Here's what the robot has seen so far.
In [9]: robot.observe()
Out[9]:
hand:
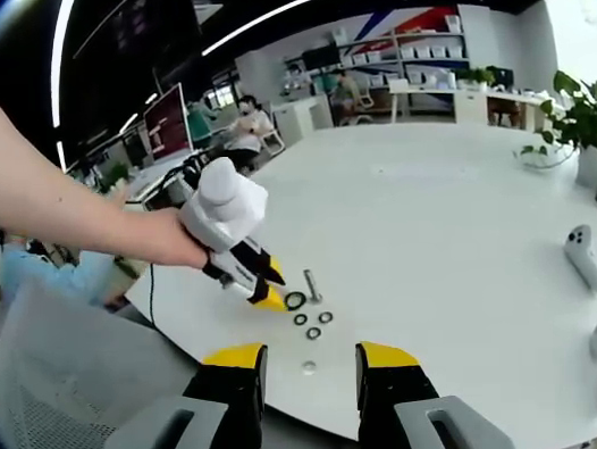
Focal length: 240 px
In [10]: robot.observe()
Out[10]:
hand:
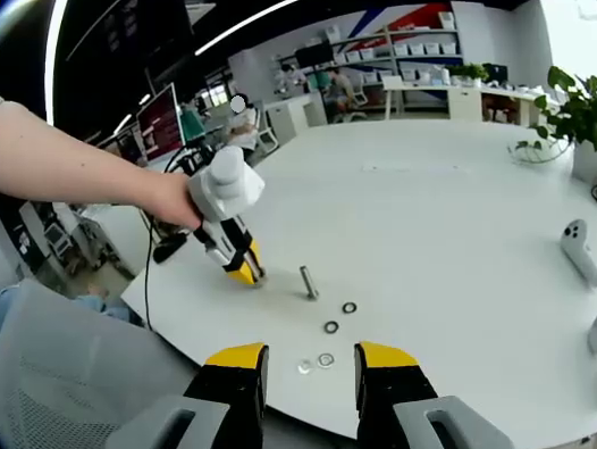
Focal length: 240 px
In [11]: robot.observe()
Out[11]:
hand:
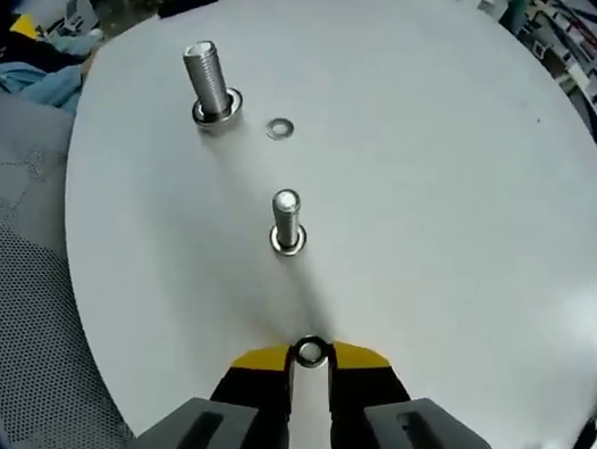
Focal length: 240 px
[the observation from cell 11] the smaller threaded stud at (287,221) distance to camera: 3.5 inches
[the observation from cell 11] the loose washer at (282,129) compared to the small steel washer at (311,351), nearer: The small steel washer
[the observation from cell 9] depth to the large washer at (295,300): 13.5 inches
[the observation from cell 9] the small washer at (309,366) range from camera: 9.8 inches
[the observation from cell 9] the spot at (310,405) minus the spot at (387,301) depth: -3.5 inches
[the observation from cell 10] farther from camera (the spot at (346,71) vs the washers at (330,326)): The spot at (346,71)
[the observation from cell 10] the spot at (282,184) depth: 27.5 inches
